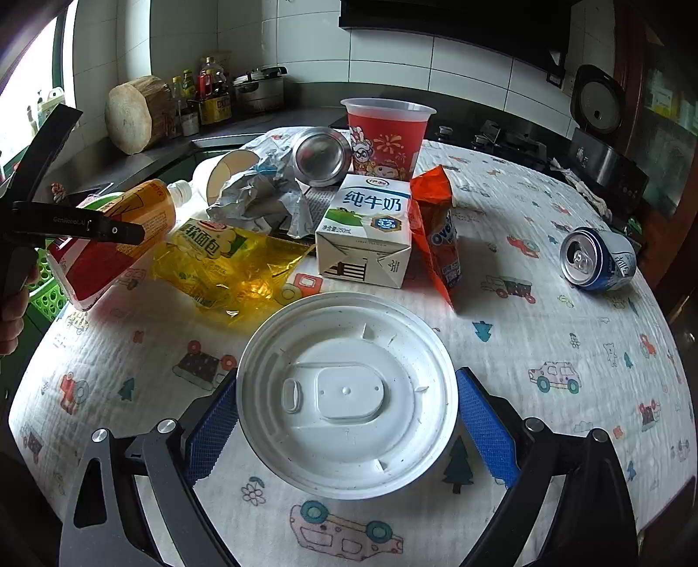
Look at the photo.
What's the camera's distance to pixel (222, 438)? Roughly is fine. 85 millimeters.
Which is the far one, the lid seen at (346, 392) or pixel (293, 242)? Pixel (293, 242).
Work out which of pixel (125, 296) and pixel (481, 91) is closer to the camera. Pixel (125, 296).
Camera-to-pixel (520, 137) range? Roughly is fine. 642 millimeters.
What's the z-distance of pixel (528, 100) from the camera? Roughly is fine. 691 millimeters.
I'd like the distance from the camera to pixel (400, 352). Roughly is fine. 127 millimeters.
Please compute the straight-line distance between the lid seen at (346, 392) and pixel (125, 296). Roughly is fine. 221 millimeters.
